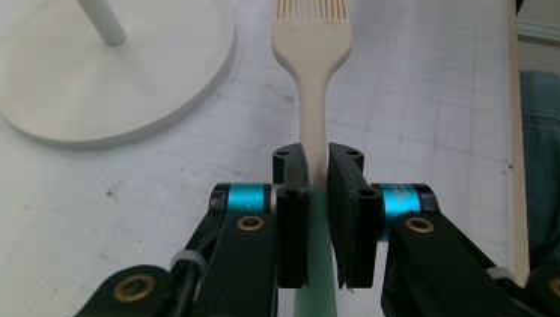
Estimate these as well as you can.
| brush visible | 1 |
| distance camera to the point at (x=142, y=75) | 26 centimetres |
